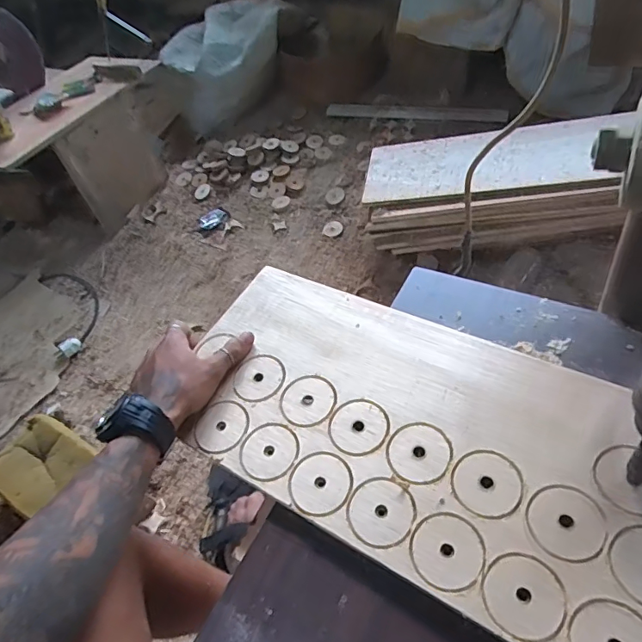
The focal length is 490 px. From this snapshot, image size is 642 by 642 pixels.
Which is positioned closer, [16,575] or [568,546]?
[16,575]

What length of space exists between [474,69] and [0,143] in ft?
4.523

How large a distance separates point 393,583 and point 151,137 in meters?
1.483

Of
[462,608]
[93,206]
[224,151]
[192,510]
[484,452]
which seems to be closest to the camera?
[462,608]

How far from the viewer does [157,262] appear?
4.499ft

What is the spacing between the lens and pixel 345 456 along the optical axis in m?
0.436

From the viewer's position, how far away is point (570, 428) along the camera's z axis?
1.358 ft

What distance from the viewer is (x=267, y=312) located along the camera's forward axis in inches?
22.45

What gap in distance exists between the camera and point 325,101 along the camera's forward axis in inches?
65.33

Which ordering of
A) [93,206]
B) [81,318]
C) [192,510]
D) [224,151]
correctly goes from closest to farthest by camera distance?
[192,510] < [81,318] < [93,206] < [224,151]

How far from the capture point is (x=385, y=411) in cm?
45.5

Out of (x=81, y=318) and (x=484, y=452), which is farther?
(x=81, y=318)

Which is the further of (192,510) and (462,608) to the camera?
(192,510)

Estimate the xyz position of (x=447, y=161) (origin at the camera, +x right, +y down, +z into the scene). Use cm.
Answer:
(29.9, -37.9, 116.4)

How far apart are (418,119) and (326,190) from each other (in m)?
0.408

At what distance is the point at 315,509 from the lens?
0.412m

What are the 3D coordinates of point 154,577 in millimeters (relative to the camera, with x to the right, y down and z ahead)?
(-170, 263, 501)

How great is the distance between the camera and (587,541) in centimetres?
35.9

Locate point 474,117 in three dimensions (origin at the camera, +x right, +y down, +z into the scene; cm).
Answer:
(47.1, -62.4, 150.4)

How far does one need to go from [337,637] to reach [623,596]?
20.0 centimetres

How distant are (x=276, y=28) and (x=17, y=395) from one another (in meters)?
1.372

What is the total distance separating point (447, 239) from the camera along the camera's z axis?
3.618ft

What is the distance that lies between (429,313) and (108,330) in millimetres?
975
